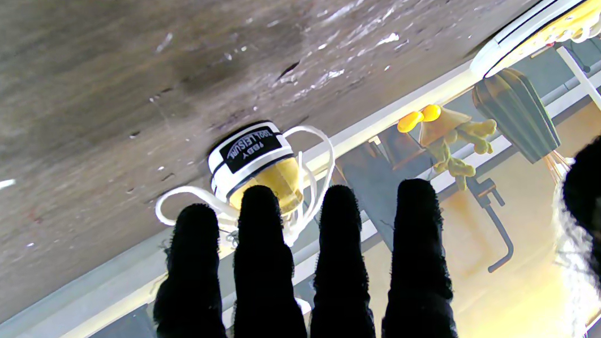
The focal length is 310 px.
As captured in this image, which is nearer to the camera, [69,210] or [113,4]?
[113,4]

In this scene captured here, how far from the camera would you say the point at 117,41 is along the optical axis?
86mm

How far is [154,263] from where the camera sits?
464mm

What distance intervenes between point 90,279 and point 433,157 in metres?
0.579

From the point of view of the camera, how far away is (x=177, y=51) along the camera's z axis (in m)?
0.105

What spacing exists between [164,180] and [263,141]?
90 mm

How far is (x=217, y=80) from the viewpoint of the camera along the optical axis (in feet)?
0.454

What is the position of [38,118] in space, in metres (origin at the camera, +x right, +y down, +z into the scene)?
(-0.081, -0.016, 0.097)

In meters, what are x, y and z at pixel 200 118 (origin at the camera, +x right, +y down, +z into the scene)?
(-0.054, -0.027, 0.168)

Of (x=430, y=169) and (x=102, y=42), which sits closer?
(x=102, y=42)

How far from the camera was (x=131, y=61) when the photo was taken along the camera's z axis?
97 mm

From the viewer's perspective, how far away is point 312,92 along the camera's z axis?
0.775 ft

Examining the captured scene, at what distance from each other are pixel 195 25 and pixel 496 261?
0.585 m

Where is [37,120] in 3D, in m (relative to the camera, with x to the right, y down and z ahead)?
(-0.083, -0.015, 0.098)

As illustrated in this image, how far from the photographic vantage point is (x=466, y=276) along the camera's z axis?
1.653 feet

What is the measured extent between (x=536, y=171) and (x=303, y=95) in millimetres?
518

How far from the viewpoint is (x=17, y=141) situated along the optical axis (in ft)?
0.336

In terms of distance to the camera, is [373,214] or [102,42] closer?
[102,42]

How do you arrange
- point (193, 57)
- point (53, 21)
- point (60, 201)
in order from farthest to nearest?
point (60, 201)
point (193, 57)
point (53, 21)

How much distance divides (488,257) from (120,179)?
0.554 m

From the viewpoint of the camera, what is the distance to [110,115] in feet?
0.390

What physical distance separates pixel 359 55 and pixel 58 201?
0.199m

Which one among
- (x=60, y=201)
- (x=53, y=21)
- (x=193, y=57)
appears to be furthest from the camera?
(x=60, y=201)
